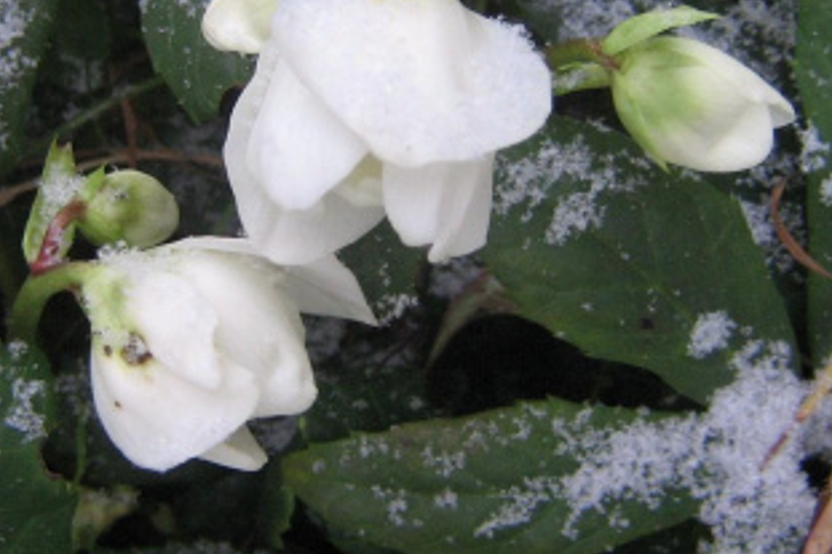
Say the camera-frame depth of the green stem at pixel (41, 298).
Depth: 405 mm.
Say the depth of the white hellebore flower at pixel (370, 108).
Depth: 341 mm.
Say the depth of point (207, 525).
Depth: 465 mm.
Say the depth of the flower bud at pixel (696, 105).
Depth: 374 mm.
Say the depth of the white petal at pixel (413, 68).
Depth: 347 mm.
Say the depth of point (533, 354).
Depth: 484 mm.
